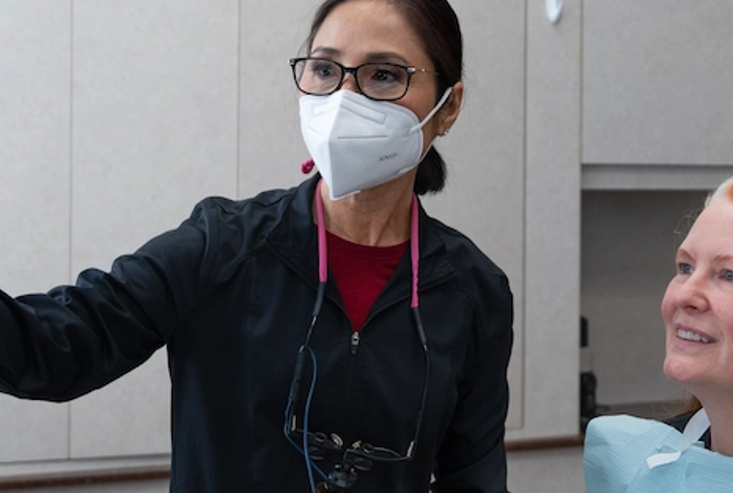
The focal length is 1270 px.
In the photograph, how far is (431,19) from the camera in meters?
1.70

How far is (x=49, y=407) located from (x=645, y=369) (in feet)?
6.23

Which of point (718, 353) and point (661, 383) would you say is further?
point (661, 383)

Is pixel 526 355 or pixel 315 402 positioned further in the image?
pixel 526 355

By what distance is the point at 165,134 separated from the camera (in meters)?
2.72

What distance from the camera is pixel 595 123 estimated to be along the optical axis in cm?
313

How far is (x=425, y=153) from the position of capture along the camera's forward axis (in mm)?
1766

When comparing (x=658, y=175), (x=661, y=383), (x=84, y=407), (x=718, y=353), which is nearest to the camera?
(x=718, y=353)

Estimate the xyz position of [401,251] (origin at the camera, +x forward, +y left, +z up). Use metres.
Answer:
(1.70, -0.05, -0.01)

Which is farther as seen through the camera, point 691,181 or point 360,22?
point 691,181

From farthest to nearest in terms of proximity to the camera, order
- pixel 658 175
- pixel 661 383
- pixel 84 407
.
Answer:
pixel 661 383 > pixel 658 175 > pixel 84 407

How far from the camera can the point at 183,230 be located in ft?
5.34

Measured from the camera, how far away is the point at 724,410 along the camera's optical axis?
1.52 metres

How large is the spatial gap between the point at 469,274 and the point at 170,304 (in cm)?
41

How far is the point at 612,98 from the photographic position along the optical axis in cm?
315

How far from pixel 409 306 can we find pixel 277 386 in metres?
0.20

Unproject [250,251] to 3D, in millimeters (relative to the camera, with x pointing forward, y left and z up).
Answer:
(1629, 147, -6)

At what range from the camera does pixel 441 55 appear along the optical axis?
172 centimetres

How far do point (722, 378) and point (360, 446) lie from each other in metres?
0.45

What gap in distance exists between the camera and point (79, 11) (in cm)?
265

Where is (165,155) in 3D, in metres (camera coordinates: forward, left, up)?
(2.72, 0.43, 0.19)

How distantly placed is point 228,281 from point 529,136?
5.10 ft

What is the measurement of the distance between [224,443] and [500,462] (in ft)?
1.36
